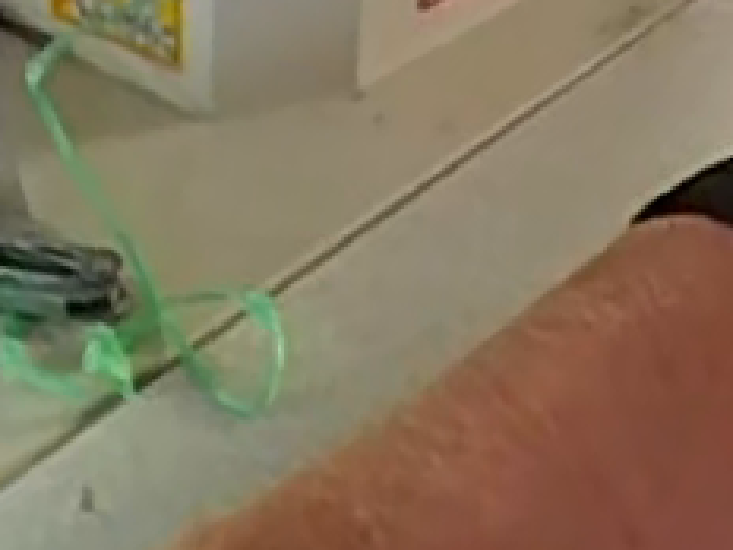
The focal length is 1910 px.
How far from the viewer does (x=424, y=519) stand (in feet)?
0.88

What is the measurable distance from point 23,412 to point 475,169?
0.404 ft

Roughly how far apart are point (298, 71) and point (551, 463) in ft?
0.58

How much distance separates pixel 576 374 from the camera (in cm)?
29.6

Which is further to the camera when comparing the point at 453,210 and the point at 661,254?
the point at 453,210

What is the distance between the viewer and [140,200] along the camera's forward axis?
1.332 ft

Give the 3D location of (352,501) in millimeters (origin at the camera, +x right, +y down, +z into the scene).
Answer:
(-2, 32, 272)

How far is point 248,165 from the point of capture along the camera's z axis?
1.387 feet

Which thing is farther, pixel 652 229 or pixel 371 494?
pixel 652 229

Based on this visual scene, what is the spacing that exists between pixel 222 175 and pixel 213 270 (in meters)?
0.03

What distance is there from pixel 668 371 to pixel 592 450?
0.81 inches

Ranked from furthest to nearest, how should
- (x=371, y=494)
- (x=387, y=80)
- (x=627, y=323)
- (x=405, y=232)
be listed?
(x=387, y=80) > (x=405, y=232) > (x=627, y=323) > (x=371, y=494)

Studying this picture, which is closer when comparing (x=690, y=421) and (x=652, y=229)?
(x=690, y=421)

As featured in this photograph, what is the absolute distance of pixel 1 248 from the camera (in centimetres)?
38.5

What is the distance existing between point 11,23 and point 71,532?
0.18 m

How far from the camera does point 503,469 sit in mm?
279

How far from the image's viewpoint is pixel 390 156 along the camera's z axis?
0.43 meters

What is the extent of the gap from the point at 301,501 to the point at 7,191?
160 millimetres

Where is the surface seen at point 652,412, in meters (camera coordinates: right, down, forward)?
(0.043, 0.021, 0.294)

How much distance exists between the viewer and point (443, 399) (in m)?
0.29

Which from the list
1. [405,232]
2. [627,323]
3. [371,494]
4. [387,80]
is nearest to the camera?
[371,494]

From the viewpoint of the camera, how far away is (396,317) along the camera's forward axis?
381 millimetres

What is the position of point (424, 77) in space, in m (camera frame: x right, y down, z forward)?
(0.013, -0.045, 0.443)
